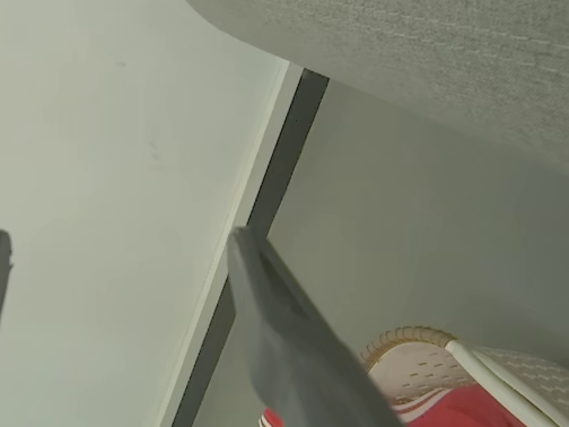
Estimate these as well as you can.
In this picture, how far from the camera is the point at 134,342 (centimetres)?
79.6cm

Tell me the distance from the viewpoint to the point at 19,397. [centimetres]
74.6cm

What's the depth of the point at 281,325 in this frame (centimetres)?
8.9cm

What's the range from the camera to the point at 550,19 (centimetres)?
17.4cm

